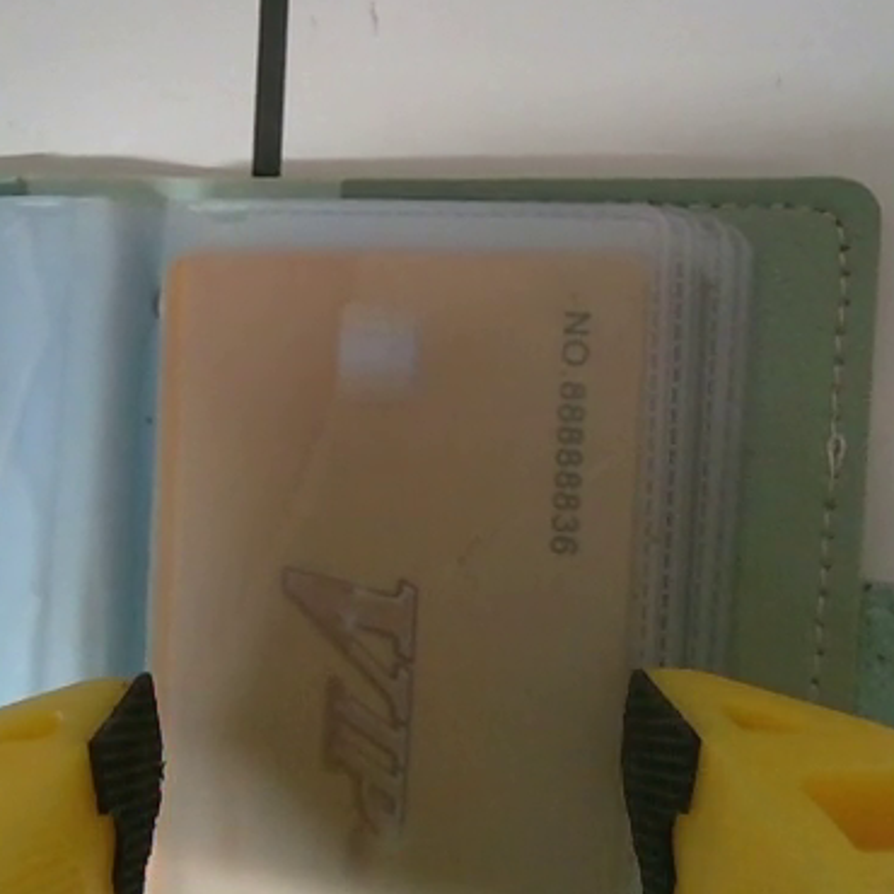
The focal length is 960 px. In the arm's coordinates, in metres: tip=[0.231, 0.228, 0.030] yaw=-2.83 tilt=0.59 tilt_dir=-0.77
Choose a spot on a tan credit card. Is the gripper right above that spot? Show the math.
Tan credit card: at (399, 433)
Spot straight below the gripper: (406, 707)
Offset right in the image ≈ 0.001 m
Offset up in the image ≈ 0.028 m
Image right, in the arm's axes = (cos(yaw), sin(yaw)) = (cos(-2.83), sin(-2.83)) = (-0.952, -0.307)
Image up, in the arm's axes = (-sin(yaw), cos(yaw)) = (0.307, -0.952)
Move = offset right × image right + offset up × image up = 0.001 × (-0.952, -0.307) + 0.028 × (0.307, -0.952) = (0.008, -0.027) m
Goal = tip + move = (0.231, 0.228) + (0.008, -0.027) = (0.239, 0.201) m
Length of the move = √(0.008² + (-0.027)²) = 0.028 m
Lined up (within 0.02 m)? 0.028 ≥ 0.02, so no
